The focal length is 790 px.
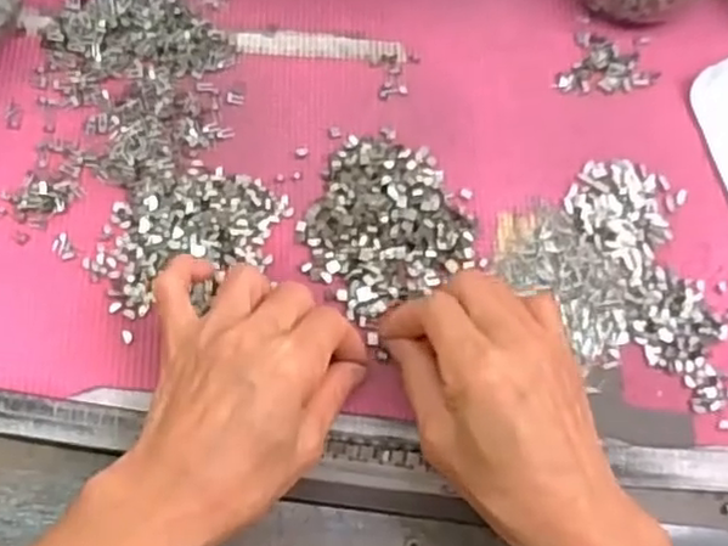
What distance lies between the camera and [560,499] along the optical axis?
0.326 meters

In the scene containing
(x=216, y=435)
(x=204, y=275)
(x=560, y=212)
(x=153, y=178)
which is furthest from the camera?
(x=560, y=212)

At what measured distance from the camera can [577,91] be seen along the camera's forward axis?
484 millimetres

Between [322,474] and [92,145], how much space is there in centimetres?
21.2

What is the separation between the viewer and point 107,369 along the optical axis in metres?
0.373

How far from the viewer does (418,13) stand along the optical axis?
0.483 m

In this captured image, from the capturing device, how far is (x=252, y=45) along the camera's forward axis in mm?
455

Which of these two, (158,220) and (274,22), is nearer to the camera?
(158,220)

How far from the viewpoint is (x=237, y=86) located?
44.4cm

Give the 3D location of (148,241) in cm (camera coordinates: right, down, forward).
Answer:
(-11.2, -1.6, 39.5)

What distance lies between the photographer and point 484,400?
1.080 ft

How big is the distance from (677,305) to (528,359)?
138mm

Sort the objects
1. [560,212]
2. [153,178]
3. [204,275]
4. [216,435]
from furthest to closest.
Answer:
[560,212]
[153,178]
[204,275]
[216,435]

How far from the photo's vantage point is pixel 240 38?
45.4cm

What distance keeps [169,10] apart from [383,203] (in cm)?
17.2

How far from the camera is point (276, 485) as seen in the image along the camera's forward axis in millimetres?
320

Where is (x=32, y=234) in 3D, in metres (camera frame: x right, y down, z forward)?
(-0.173, -0.020, 0.389)

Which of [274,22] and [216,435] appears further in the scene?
[274,22]

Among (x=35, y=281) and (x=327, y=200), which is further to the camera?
(x=327, y=200)

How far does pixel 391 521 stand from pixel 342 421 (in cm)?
5.3

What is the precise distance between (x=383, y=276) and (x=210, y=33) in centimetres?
17.7

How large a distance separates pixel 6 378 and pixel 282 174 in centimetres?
17.9

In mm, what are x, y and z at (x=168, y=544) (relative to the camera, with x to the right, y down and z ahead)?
(-76, 104, 297)
